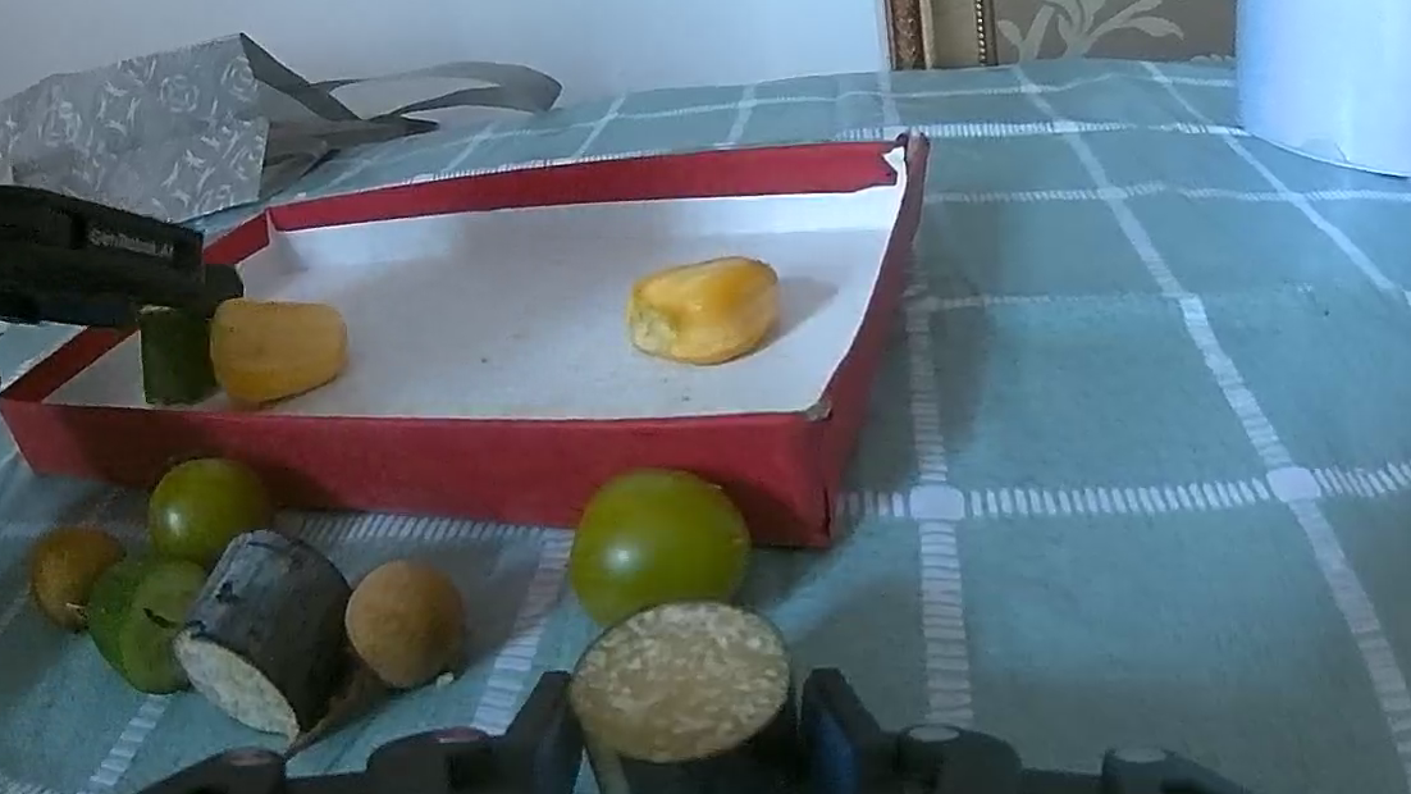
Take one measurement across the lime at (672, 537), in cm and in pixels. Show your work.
Physical span ≈ 3.5 cm
Endpoints: (570, 559), (743, 522)
Span in pixels = sqrt((743 - 570)^2 + (559 - 522)^2) = 177 px
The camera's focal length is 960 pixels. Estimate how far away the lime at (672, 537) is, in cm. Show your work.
Distance from the camera = focal length * physical span / span in pixels = 960 * 3.5 / 177 = 19.0 cm
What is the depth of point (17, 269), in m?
0.20
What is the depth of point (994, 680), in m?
0.17
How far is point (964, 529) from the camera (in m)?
0.21
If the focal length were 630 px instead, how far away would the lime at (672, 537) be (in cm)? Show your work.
Distance from the camera = focal length * physical span / span in pixels = 630 * 3.5 / 177 = 12.5 cm
